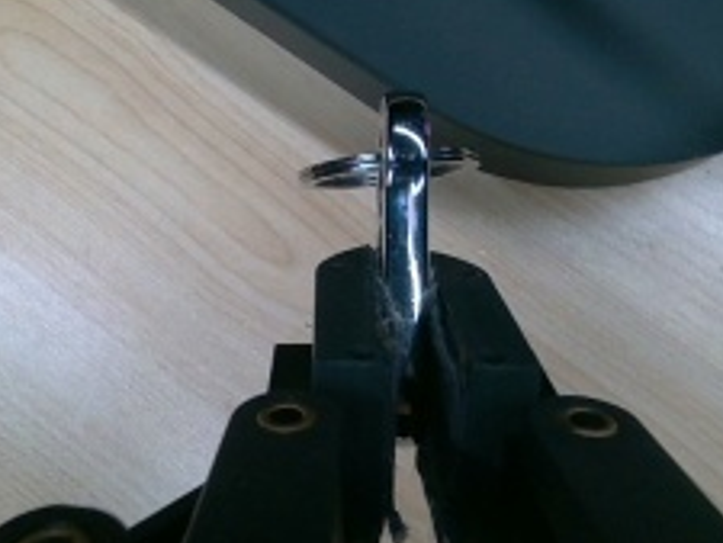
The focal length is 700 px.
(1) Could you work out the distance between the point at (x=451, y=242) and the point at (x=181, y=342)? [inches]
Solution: 2.9 inches
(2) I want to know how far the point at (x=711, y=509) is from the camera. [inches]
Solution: 2.4 inches
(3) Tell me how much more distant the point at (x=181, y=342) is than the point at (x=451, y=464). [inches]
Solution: 4.0 inches
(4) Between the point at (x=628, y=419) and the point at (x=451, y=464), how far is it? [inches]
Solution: 0.8 inches
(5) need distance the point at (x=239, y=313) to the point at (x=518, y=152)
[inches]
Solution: 3.2 inches
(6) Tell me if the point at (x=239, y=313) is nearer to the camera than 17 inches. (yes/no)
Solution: Yes
